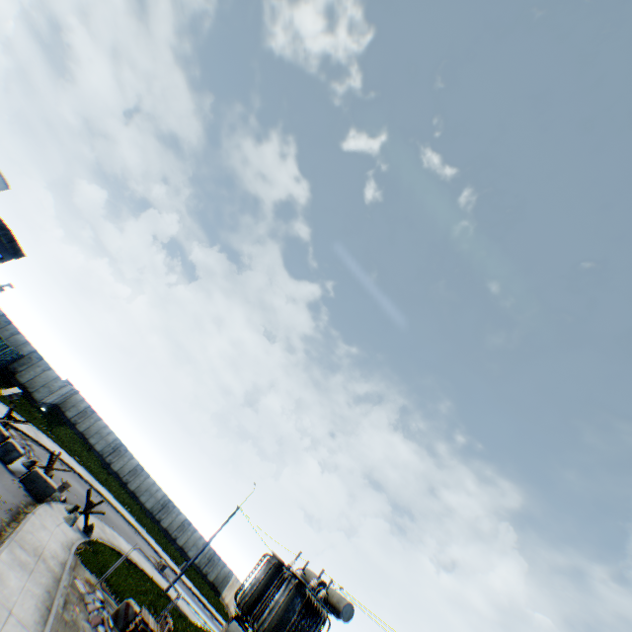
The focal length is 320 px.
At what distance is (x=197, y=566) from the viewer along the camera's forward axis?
47.1 meters

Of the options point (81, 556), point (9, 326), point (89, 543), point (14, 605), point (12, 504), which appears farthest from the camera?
point (9, 326)

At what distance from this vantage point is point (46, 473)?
2005 cm

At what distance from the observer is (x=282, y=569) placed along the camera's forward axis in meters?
16.8

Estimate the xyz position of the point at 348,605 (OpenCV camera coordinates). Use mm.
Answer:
(1565, 14138, 15414)

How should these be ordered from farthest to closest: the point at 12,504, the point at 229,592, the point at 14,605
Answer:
the point at 229,592, the point at 12,504, the point at 14,605

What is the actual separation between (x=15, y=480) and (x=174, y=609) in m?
14.9

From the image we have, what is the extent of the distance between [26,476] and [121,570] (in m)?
7.92

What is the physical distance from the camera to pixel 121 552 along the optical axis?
2320cm

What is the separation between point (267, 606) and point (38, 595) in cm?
962

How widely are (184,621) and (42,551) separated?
1405cm

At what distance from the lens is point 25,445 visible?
22.7 metres

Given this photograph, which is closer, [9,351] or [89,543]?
[89,543]

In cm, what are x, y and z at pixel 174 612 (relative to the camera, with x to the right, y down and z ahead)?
(-1022, 2141, 2280)

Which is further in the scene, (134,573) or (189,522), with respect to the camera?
(189,522)

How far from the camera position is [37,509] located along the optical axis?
16.2 m

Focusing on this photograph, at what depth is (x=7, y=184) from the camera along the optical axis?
42469 mm

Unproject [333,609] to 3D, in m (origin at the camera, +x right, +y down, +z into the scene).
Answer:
(0.85, 14.53, 15.63)

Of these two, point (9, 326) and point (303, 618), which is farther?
point (9, 326)

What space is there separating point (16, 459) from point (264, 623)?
1604cm

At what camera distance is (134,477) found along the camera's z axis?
150 feet

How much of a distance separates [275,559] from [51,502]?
13605 millimetres

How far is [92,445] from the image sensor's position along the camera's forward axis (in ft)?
145
